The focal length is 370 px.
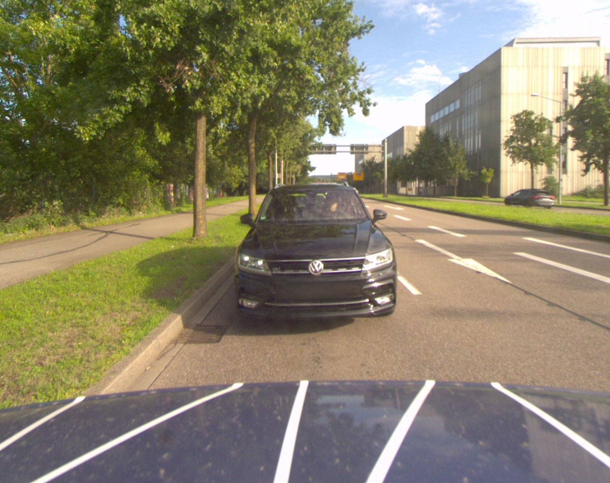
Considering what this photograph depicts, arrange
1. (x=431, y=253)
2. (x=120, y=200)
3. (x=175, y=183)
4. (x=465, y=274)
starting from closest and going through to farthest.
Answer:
(x=465, y=274) → (x=431, y=253) → (x=120, y=200) → (x=175, y=183)

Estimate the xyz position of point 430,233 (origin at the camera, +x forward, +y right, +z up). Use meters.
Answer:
(12.79, 4.26, 0.29)

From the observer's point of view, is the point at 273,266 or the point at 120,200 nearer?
the point at 273,266

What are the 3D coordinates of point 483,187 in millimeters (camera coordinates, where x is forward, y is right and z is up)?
(63797, 30767, 9538)

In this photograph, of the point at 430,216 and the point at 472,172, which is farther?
the point at 472,172

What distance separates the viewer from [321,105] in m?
16.1

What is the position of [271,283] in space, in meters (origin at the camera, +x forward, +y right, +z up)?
(3.82, -0.34, -0.40)

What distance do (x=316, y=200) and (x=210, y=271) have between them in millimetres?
3002

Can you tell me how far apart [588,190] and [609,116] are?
37014 millimetres

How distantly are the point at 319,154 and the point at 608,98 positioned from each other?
27.2m

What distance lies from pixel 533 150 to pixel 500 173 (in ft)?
75.1

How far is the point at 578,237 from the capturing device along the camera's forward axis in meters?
10.6

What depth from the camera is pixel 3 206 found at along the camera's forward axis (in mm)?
10219

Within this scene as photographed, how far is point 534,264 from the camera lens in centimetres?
769

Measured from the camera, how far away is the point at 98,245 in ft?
34.0

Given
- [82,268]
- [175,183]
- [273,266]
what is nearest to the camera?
[273,266]

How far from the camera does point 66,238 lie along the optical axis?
1117 cm

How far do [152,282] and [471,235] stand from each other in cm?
991

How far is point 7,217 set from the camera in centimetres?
1008

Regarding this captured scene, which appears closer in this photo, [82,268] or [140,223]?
[82,268]

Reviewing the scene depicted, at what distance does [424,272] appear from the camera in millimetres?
7288

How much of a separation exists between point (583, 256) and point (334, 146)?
1465 inches

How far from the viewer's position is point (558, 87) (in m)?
55.2
